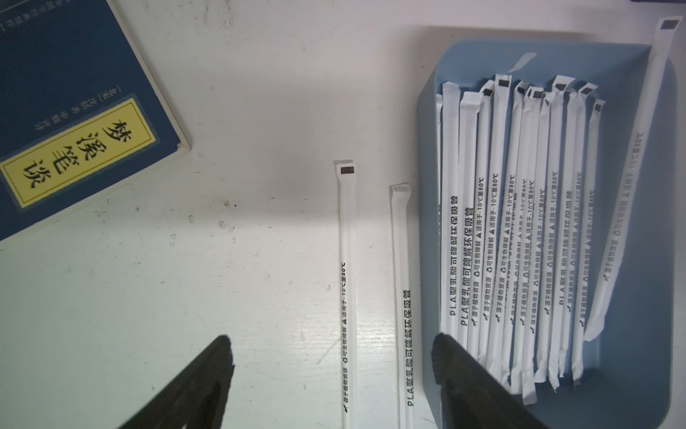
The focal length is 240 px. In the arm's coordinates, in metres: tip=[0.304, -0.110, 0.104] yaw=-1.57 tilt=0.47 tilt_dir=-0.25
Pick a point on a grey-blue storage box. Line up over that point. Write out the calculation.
Grey-blue storage box: pixel (620, 397)
Where the gripper would land: (324, 278)
Error right in the picture ≈ 0.241 m
Error up in the picture ≈ -0.095 m
Picture right, in the arm's axes = (cos(yaw), sin(yaw)) = (cos(-1.57), sin(-1.57)) = (0.001, -1.000)
Picture up, in the arm's axes = (-sin(yaw), cos(yaw)) = (1.000, 0.001)
Move = error right * picture right + error up * picture up = 0.241 * (0.001, -1.000) + (-0.095) * (1.000, 0.001) = (-0.095, -0.241) m
Target = tip + move = (0.304, -0.110) + (-0.095, -0.241) = (0.209, -0.351) m
Distance to move = sqrt((-0.095)^2 + (-0.241)^2) = 0.259 m
Already lined up (within 0.02 m)? 0.259 >= 0.02, so no
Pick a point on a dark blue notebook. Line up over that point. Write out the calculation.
Dark blue notebook: pixel (89, 126)
Where the gripper would land: (324, 278)
Error right in the picture ≈ -0.155 m
Error up in the picture ≈ 0.104 m
Picture right, in the arm's axes = (cos(yaw), sin(yaw)) = (cos(-1.57), sin(-1.57)) = (0.001, -1.000)
Picture up, in the arm's axes = (-sin(yaw), cos(yaw)) = (1.000, 0.001)
Move = error right * picture right + error up * picture up = -0.155 * (0.001, -1.000) + 0.104 * (1.000, 0.001) = (0.104, 0.155) m
Target = tip + move = (0.304, -0.110) + (0.104, 0.155) = (0.408, 0.045) m
Distance to move = sqrt(0.104^2 + 0.155^2) = 0.187 m
Already lined up (within 0.02 m)? 0.187 >= 0.02, so no
